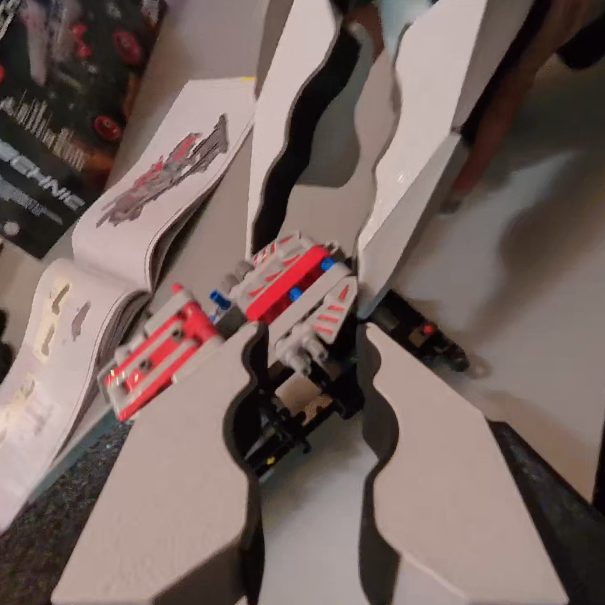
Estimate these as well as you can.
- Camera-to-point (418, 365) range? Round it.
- 0.11 m
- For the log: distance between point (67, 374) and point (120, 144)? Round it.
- 0.25 m
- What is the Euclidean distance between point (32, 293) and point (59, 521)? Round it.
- 0.44 m
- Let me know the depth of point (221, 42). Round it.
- 0.48 m
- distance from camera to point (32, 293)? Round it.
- 0.45 m
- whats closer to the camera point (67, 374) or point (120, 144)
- Point (67, 374)
